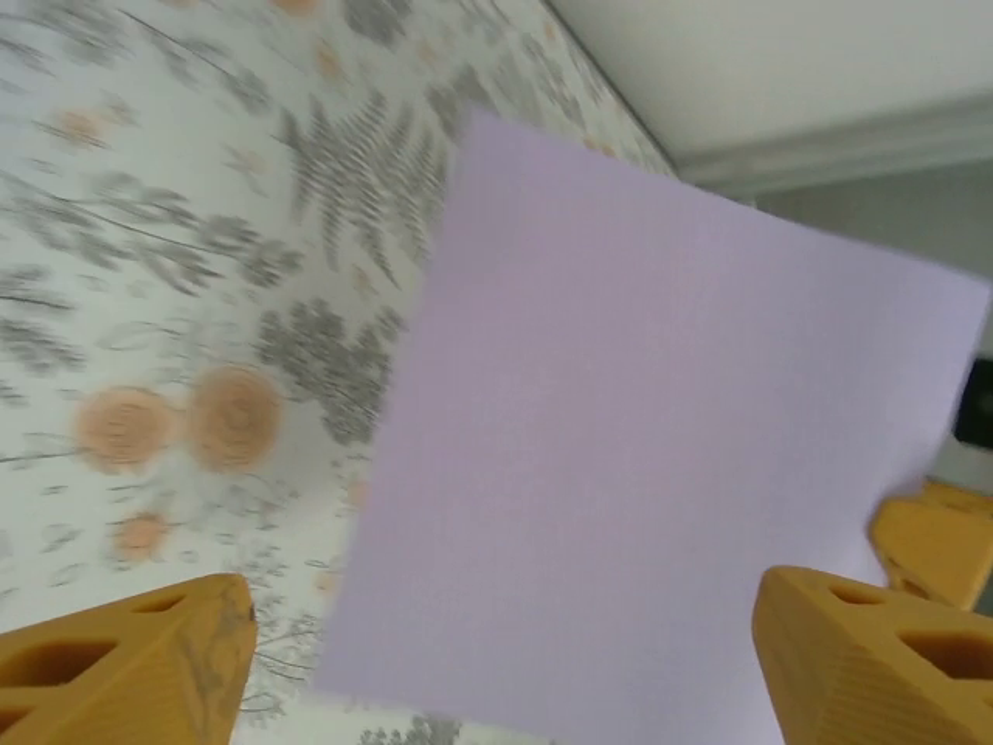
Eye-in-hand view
Depth to the paper @ column 685, row 410, please. [m]

0.191

Left or right: where is the paper @ column 685, row 410 relative to the jaws?

right

